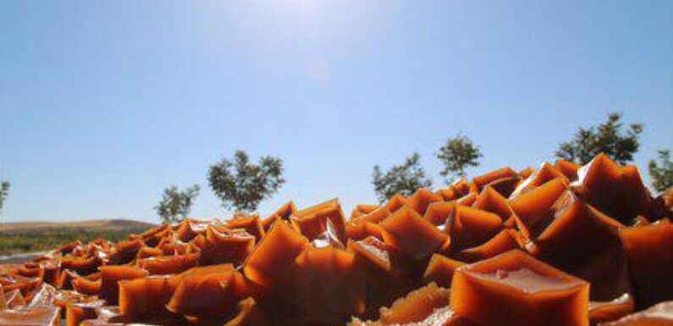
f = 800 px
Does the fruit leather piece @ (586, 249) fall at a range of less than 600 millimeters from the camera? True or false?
True.
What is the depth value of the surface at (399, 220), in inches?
16.3 inches.
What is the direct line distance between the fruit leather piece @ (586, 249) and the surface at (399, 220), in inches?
3.8 inches.
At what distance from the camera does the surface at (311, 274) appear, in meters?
0.395 meters.
